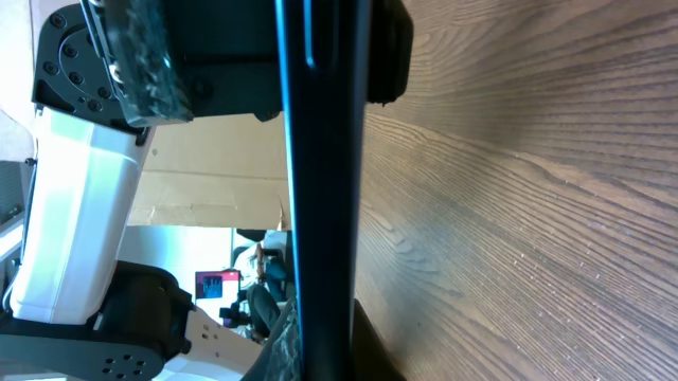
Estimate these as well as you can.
**Which of the spot at pixel (168, 364) and the spot at pixel (429, 66) is the camera farther from?**
the spot at pixel (429, 66)

**Camera distance of the spot at pixel (546, 272)?**
around 27.4 centimetres

**If you stretched a string from the spot at pixel (546, 272) straight to the spot at pixel (327, 323), how long would it be?**
around 27.5 centimetres

**Which has the lower depth value, the spot at pixel (327, 323) or the spot at pixel (533, 342)?**
the spot at pixel (327, 323)

**whats closer to the camera the spot at pixel (222, 264) or the spot at pixel (543, 153)**
the spot at pixel (543, 153)

**How much is the distance from the spot at pixel (543, 153) to the spot at pixel (429, 66)?**
around 22.5 centimetres

